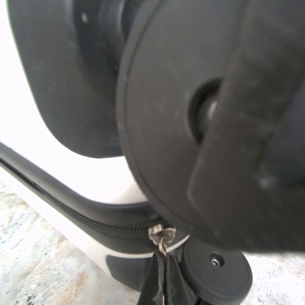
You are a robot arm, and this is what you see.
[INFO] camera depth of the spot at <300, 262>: 6.7 inches.
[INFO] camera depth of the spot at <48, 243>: 8.2 inches.
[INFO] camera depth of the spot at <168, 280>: 2.6 inches.
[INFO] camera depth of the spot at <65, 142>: 3.0 inches.
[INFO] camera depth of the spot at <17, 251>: 8.0 inches.
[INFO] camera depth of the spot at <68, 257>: 7.6 inches.
